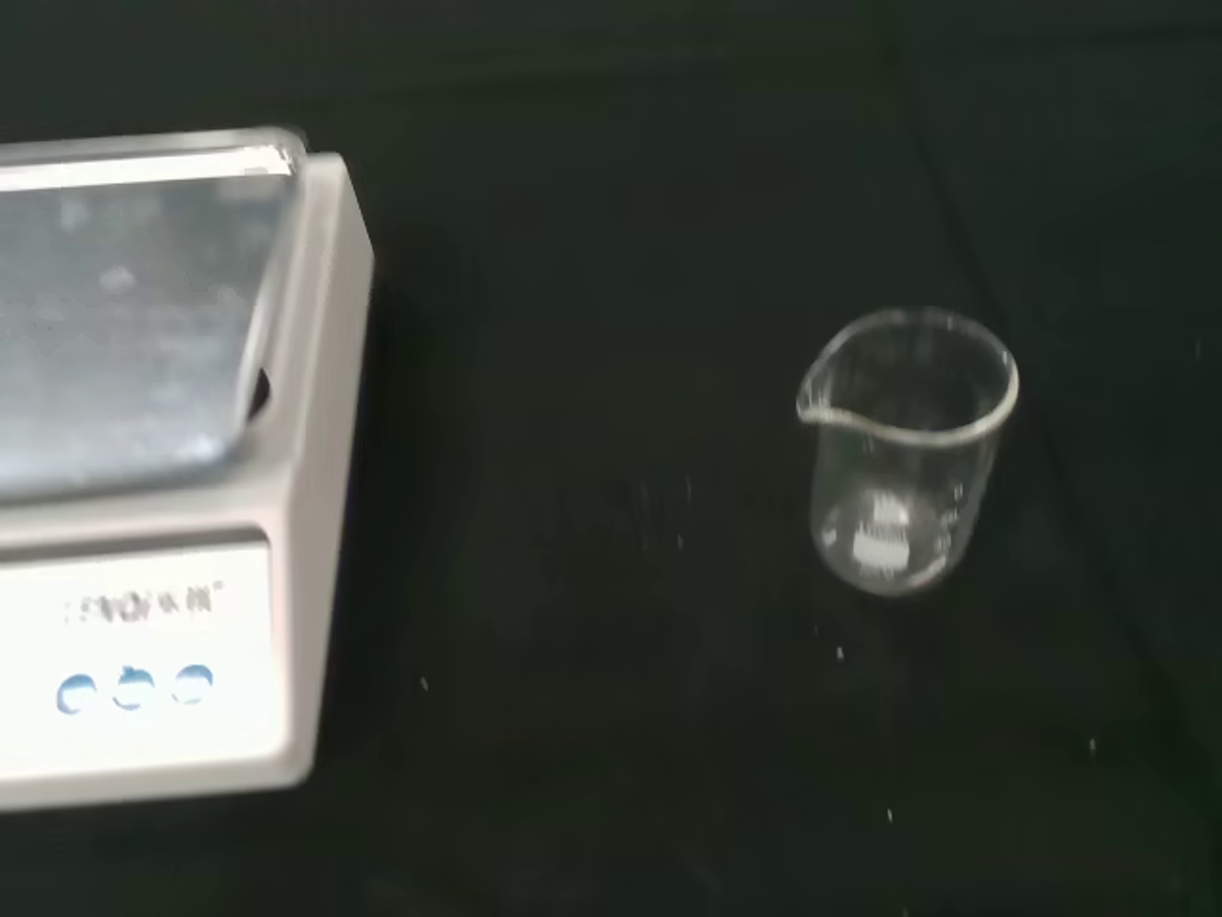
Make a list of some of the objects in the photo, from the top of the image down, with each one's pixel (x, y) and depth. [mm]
1. white digital scale: [182, 318]; 364 mm
2. clear glass beaker: [909, 409]; 362 mm

